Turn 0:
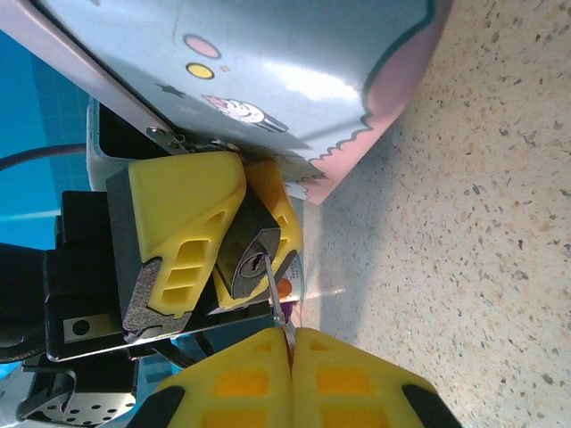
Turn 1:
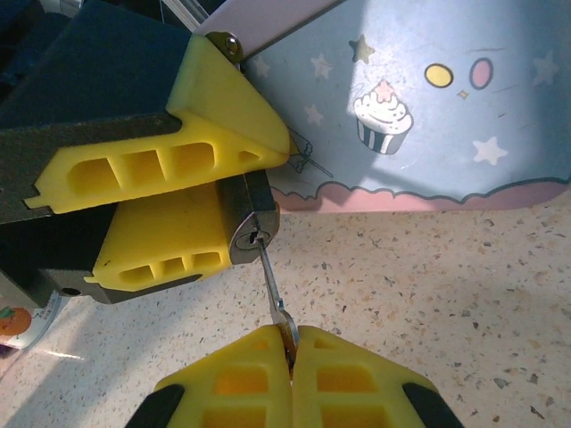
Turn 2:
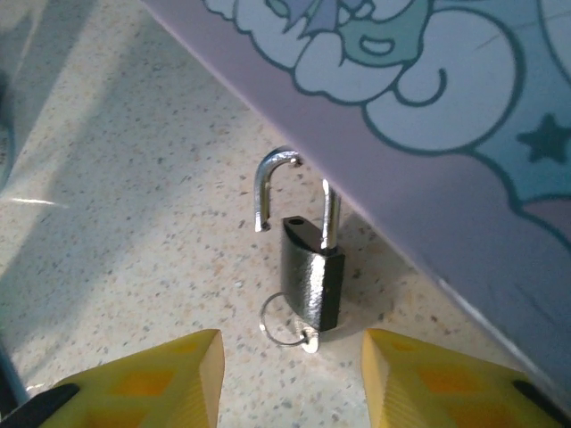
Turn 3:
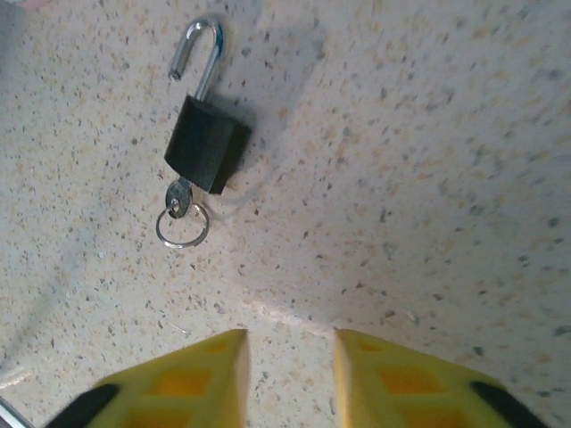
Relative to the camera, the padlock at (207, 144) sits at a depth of 0.128 meters.
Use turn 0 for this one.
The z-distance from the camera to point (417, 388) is 0.062 meters.
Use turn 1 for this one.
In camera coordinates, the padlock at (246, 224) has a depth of 0.099 meters.
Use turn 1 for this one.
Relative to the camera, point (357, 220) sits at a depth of 0.199 meters.
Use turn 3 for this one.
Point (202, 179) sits 0.130 meters from the camera.
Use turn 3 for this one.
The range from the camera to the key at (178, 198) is 0.142 meters.
